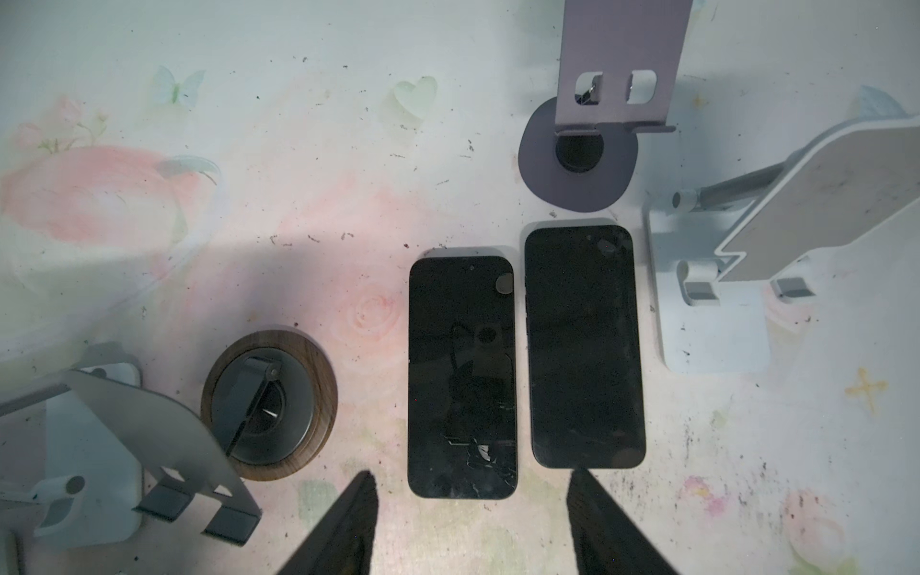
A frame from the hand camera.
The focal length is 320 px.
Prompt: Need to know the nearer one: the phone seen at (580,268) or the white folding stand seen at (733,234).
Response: white folding stand

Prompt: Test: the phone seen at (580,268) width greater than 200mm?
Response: nope

